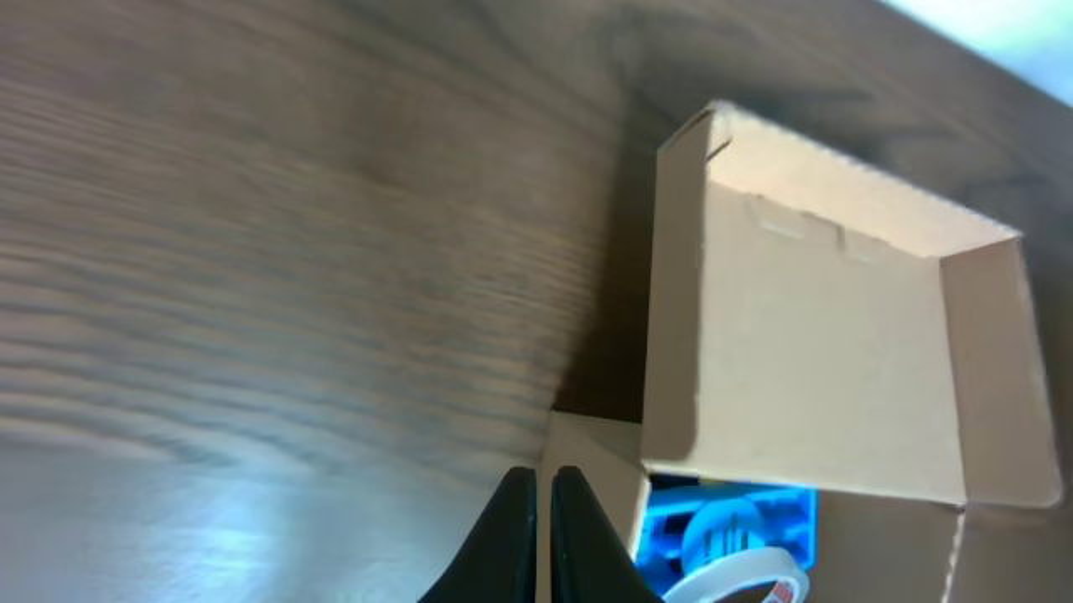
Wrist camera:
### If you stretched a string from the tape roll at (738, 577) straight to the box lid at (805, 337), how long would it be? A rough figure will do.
approximately 5 inches

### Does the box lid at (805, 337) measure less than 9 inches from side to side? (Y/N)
Y

